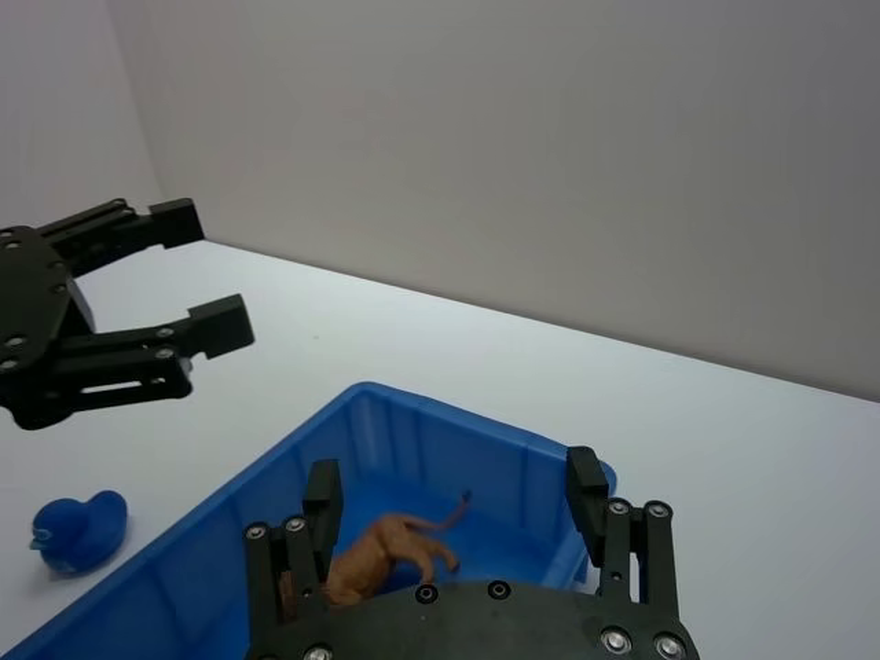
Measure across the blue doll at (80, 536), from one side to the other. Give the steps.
Actual size ≈ 4.7 cm
Edge pixels: (74, 499), (87, 572)
Apparent size = √((87 - 74)² + (572 - 499)²) = 74 px
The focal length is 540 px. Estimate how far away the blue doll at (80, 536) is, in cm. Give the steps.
Distance from the camera = focal length · actual size / apparent size = 540 · 4.7 / 74 = 34.3 cm
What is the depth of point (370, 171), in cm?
60.1
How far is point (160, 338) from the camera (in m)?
0.177
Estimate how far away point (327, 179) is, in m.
0.639
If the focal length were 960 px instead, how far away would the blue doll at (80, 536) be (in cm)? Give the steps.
Distance from the camera = focal length · actual size / apparent size = 960 · 4.7 / 74 = 61.0 cm
